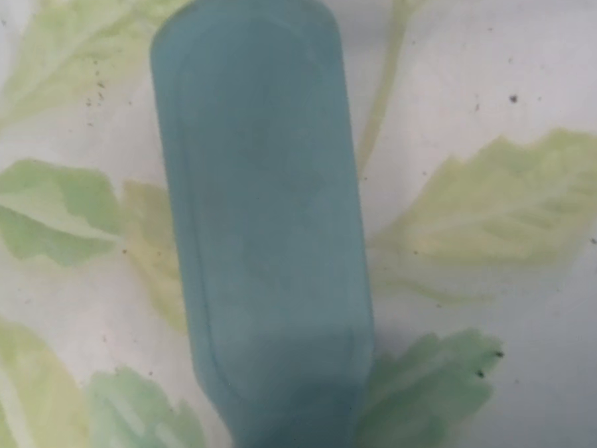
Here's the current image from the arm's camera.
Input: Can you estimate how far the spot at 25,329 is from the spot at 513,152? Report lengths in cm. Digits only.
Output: 11.8
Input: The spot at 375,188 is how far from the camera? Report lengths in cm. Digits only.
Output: 10.2
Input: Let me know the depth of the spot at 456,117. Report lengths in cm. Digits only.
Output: 10.3
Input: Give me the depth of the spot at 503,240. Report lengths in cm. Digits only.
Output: 9.9
